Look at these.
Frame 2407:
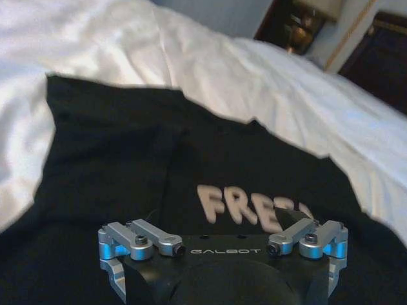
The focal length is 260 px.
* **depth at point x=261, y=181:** 1.2 feet.
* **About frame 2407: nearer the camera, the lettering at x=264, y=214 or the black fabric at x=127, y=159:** The black fabric.
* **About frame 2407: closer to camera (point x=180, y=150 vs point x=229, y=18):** Point x=180, y=150.
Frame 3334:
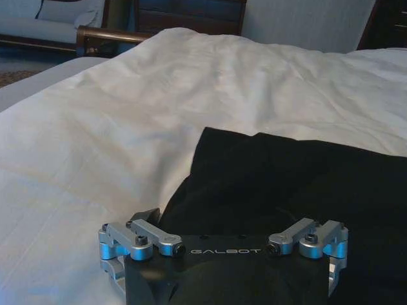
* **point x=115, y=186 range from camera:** 0.7 feet.
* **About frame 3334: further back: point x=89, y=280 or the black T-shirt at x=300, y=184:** The black T-shirt at x=300, y=184.
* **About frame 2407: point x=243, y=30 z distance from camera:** 11.5 feet.
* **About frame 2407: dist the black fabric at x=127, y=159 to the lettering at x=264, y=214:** 0.6 feet.
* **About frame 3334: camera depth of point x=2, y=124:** 0.7 feet.
